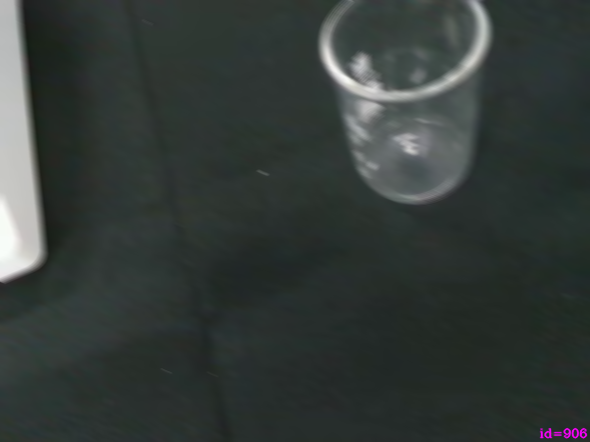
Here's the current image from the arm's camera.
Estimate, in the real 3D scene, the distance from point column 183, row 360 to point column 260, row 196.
3.2 in.

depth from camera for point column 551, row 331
8.2 in.

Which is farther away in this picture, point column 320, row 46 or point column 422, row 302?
Point column 320, row 46.

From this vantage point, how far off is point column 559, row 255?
8.7 in.

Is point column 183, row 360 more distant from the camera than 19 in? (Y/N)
N.

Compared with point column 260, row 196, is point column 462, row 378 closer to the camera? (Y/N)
Y.

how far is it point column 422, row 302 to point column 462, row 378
1.3 in.

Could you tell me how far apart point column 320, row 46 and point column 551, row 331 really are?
7.1 in.

